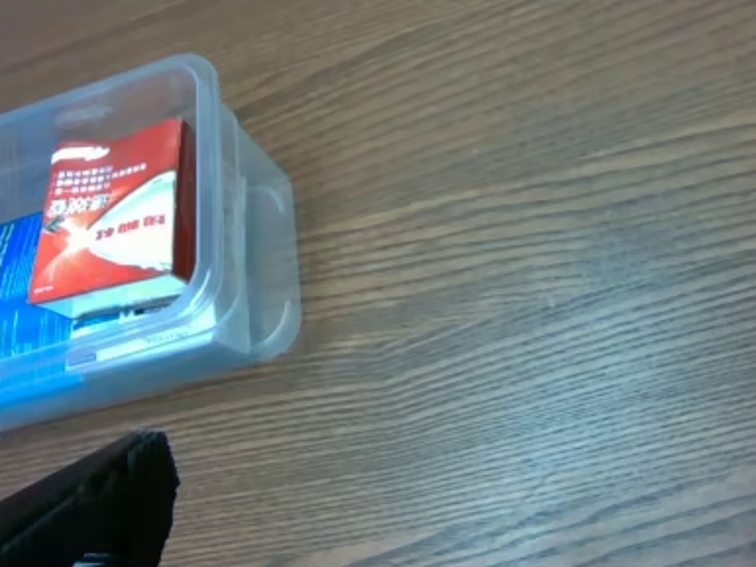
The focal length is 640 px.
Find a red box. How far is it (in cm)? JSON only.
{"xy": [112, 265], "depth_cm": 28.6}
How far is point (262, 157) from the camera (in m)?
0.342
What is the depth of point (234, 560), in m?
0.299
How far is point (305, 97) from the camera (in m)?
0.400
